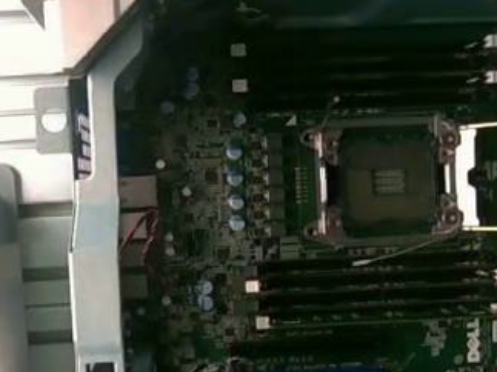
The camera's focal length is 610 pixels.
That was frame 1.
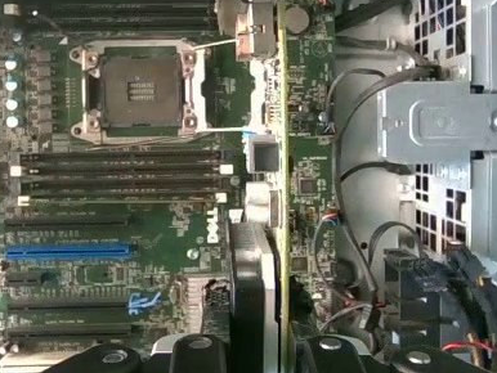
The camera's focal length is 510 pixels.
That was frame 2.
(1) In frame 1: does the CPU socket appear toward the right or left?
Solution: right
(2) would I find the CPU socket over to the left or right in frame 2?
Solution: left
